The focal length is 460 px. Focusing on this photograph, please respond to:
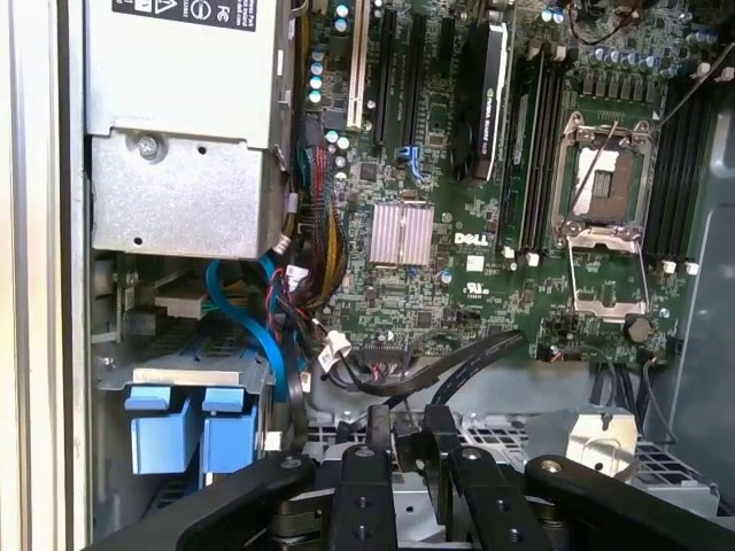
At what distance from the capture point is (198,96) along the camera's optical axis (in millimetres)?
167

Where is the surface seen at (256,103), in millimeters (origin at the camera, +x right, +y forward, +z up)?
(-42, 170, 67)

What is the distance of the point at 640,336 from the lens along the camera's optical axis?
1.204ft

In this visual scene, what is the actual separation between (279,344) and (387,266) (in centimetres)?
11.2

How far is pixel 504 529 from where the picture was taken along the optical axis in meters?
0.08

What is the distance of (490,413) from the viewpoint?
1.251 ft

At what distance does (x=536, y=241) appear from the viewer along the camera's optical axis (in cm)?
33.8

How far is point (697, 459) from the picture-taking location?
0.36 meters

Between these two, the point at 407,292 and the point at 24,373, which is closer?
the point at 24,373

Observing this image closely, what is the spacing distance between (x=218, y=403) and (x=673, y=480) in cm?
31.7

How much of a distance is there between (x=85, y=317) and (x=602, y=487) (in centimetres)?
18.1

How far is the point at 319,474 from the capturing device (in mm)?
114

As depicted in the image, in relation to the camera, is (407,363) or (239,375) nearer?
(239,375)

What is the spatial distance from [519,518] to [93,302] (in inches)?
7.01

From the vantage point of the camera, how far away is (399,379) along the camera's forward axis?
0.34 metres

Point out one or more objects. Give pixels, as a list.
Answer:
- flat black disk wire (471, 358)

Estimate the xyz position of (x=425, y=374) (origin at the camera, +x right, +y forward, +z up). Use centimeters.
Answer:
(4.2, 33.6, -7.0)

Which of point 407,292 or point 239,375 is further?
point 407,292
